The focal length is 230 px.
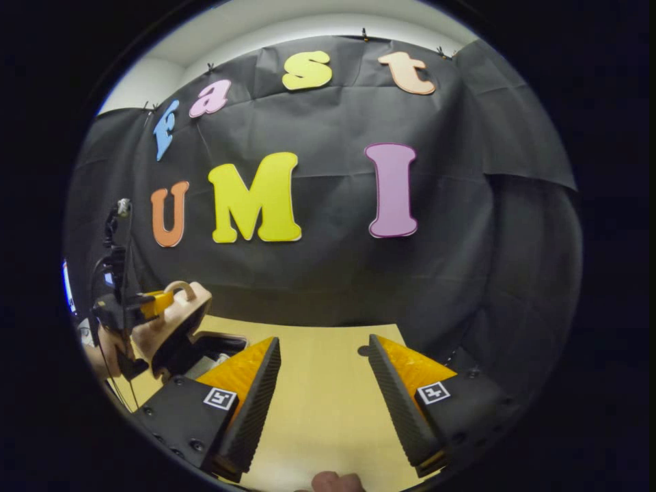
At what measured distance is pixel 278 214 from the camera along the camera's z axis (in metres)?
0.700

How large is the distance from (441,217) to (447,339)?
0.572m

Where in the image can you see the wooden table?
(321, 404)

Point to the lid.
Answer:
[173,324]

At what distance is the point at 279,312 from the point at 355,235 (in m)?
0.422

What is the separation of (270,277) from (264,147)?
501 mm

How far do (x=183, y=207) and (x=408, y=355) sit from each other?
35.35 inches

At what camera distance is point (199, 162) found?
69.2 cm

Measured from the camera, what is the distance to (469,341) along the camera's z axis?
77.7 cm

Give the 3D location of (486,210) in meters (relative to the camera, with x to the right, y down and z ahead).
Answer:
(0.571, -0.162, 0.656)

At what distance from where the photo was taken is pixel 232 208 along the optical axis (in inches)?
27.97

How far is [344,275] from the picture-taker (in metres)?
0.728

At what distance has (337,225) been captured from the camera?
688mm

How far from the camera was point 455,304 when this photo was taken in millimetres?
738

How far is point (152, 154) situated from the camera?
27.31 inches

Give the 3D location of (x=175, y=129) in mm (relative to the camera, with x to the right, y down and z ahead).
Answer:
(-622, -583, 659)
